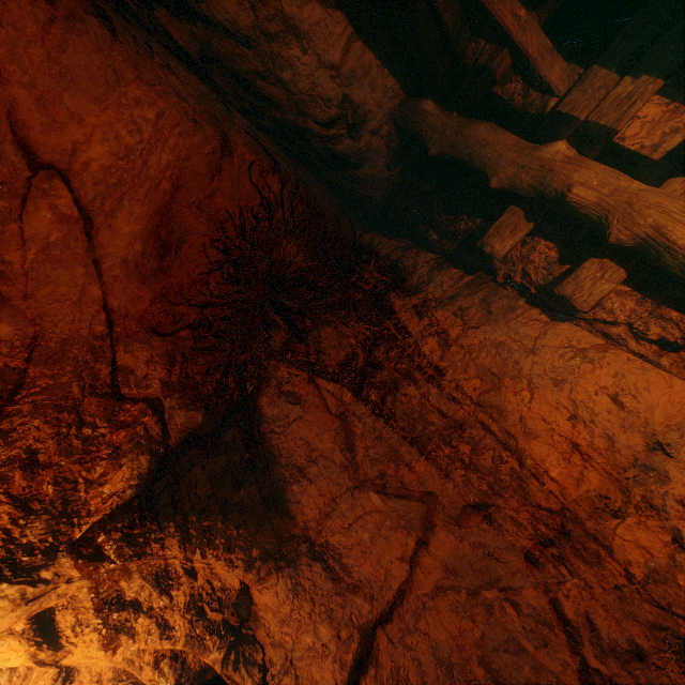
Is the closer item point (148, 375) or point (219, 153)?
point (219, 153)

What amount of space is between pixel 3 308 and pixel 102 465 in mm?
1377

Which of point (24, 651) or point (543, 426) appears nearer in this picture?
point (543, 426)

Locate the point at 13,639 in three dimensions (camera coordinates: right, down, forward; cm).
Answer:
(-273, 246, 284)

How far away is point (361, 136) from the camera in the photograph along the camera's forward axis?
3.16 meters

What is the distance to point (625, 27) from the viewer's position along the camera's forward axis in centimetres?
243

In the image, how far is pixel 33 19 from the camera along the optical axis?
176cm

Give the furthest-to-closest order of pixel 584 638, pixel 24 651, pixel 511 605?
pixel 24 651, pixel 511 605, pixel 584 638

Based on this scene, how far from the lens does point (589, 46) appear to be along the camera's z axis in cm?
266

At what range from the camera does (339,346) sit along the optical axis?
3436 millimetres

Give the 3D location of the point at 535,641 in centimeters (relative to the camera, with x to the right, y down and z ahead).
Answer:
(139, 215, 247)

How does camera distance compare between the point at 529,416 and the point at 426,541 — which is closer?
the point at 529,416

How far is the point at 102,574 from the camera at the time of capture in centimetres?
309

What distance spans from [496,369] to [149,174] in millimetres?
2877

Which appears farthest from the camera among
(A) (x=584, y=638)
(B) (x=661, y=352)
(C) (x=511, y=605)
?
(C) (x=511, y=605)

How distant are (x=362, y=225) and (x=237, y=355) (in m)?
2.12

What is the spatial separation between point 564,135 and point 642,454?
89.1 inches

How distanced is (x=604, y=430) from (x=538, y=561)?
1.08 metres

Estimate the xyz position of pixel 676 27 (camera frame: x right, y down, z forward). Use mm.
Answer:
(2195, -2069, 2248)

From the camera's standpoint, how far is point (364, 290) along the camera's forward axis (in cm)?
365

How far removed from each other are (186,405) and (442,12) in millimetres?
3825

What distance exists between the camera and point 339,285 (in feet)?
12.5

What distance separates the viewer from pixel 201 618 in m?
3.30
